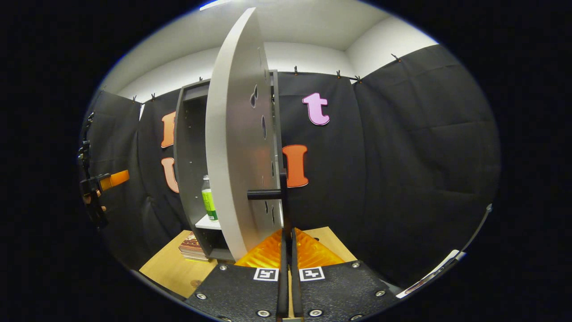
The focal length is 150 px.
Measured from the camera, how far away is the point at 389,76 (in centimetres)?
63.3

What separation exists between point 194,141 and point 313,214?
939mm

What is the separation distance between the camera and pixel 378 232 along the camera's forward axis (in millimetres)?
831

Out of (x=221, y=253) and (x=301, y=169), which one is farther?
(x=301, y=169)

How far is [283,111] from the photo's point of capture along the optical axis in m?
0.947

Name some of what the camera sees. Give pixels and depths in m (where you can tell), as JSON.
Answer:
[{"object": "door handle", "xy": [279, 197]}, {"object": "green-labelled bottle", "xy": [208, 200], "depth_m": 0.469}, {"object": "cabinet door", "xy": [232, 147]}]

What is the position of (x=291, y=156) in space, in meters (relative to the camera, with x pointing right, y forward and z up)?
(0.029, 0.970, 0.058)

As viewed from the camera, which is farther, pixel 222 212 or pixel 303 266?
pixel 222 212

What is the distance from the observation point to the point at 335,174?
3.250ft

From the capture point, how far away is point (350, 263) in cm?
6.2

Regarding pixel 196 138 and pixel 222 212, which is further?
pixel 196 138

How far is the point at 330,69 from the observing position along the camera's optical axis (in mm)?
1327

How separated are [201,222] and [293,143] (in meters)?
0.768

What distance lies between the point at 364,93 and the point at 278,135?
39.18 inches

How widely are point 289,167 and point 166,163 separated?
96.0cm

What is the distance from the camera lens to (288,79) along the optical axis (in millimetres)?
946

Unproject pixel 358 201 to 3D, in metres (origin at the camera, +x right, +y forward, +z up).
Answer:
(0.569, 1.003, -0.334)

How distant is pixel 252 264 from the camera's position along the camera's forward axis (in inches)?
2.89
